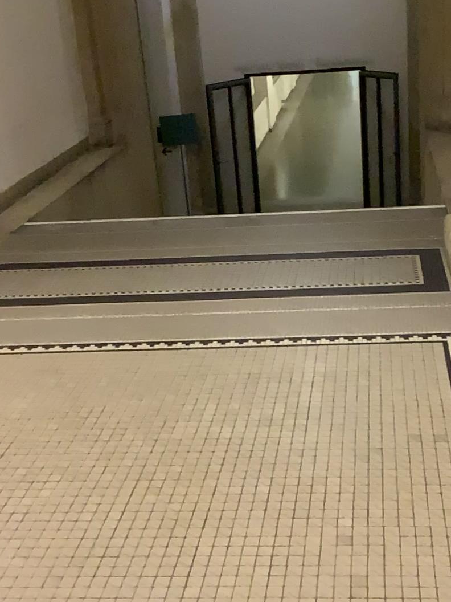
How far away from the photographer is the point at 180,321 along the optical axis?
4.31 meters

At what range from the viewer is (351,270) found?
4.72 metres

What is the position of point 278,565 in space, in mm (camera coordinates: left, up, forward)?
(-147, -727, 2506)

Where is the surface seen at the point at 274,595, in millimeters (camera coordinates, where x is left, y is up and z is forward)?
(-129, -771, 2390)

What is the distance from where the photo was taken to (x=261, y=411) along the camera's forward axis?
338 cm

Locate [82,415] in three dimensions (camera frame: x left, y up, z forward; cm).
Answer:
(54, -43, 350)

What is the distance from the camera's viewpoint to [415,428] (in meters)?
3.13

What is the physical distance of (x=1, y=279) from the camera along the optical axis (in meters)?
5.08

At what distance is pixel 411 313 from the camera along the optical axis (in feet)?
13.6

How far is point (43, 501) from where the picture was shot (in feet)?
9.64

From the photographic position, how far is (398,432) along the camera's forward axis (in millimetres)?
3117

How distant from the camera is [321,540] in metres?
2.59
